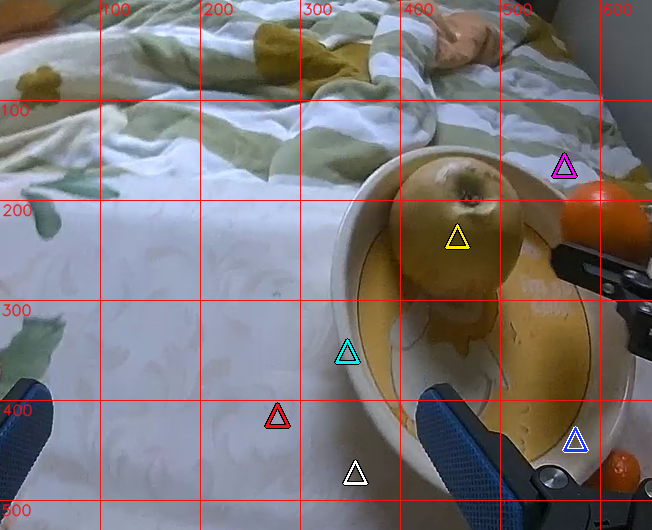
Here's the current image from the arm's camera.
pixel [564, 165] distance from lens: 56.7 centimetres
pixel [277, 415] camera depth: 18.9 centimetres
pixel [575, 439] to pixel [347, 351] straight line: 15.2 centimetres
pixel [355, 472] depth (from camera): 18.4 centimetres
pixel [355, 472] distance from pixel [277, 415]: 4.7 centimetres
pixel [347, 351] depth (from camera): 17.5 centimetres
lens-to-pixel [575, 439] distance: 20.0 centimetres
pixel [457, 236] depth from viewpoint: 18.8 centimetres
